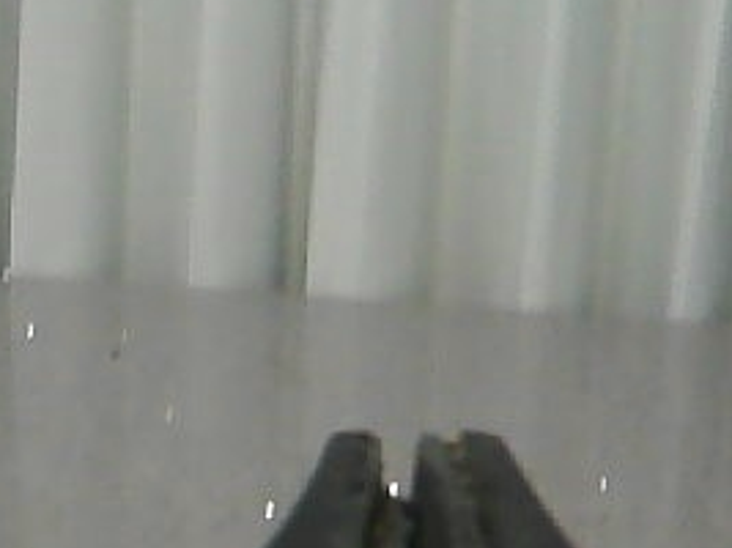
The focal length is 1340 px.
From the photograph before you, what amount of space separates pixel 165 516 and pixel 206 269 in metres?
0.548

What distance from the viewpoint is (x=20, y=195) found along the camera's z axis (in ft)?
4.125

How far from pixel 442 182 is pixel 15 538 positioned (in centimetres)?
64.5

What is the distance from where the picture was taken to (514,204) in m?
1.205

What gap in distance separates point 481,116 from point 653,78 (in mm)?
158

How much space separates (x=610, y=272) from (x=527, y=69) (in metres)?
0.207

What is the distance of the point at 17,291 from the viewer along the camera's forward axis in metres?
1.204

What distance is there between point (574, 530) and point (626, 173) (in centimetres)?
55.6

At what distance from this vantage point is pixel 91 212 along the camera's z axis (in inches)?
49.98

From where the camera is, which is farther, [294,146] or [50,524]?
[294,146]

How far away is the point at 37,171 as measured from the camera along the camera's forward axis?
125.5cm

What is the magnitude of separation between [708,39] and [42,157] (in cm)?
61.1

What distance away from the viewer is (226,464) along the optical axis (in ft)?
2.617

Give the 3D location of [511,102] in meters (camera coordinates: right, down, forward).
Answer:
(0.130, -0.153, 1.191)

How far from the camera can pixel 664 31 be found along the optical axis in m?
1.172

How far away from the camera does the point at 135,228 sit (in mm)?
1278

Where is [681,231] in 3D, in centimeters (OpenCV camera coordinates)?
(28.1, -3.8, 118.4)

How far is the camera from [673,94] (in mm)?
1174

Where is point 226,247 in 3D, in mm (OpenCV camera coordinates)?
(-129, -24, 1249)
